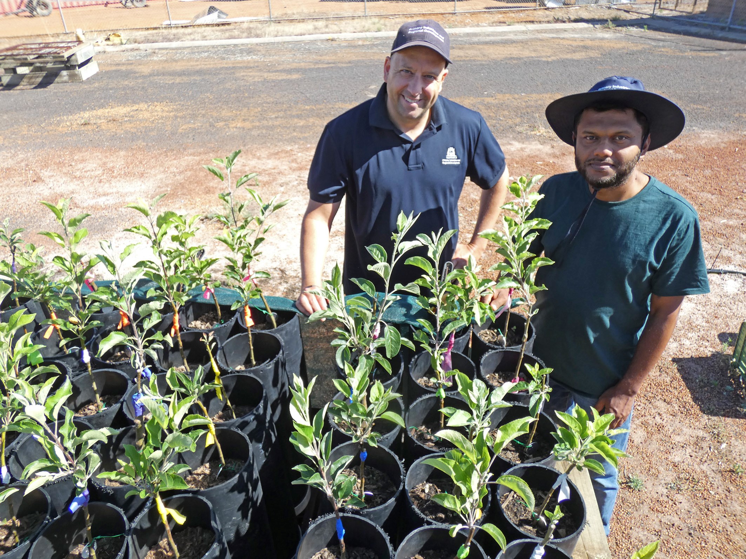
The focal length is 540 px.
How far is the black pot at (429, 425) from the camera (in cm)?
202.3
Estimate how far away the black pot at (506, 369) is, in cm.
234.8
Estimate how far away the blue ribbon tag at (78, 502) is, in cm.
147.4
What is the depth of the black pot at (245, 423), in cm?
209.0
